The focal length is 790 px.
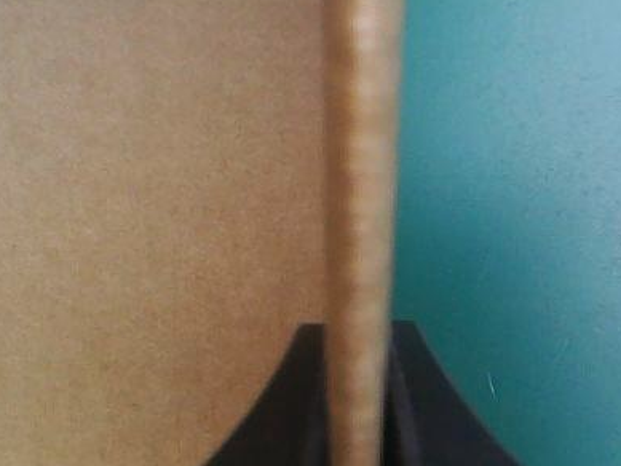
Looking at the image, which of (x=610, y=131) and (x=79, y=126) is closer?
(x=79, y=126)

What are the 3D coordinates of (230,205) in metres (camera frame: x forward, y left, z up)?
(0.163, 0.016, 0.006)

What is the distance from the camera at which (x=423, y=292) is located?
34.9 centimetres

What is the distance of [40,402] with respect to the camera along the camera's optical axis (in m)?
0.17

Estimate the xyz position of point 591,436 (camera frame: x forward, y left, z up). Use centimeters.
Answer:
(31.8, -11.2, -8.1)

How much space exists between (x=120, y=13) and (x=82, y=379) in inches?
3.04

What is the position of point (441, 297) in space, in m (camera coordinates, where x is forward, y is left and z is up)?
(0.346, -0.057, -0.028)

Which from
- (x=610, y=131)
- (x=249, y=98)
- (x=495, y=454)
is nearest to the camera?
(x=495, y=454)

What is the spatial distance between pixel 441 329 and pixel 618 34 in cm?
15.1

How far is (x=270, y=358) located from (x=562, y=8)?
0.25 meters

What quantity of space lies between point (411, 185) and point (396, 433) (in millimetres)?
273

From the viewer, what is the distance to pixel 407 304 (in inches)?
13.79

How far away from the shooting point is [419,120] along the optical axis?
14.21 inches

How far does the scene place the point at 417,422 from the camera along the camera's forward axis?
3.59 inches

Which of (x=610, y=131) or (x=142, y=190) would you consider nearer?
(x=142, y=190)

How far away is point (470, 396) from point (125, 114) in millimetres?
226

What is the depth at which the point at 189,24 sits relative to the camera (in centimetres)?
15.4

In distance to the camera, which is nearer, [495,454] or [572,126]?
[495,454]

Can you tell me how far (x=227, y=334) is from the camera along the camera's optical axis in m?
0.17

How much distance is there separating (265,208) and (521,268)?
202 millimetres

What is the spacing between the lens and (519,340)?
332mm

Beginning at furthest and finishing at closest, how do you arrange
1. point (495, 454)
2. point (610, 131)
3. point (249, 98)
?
point (610, 131)
point (249, 98)
point (495, 454)

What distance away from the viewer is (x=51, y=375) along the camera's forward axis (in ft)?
0.57
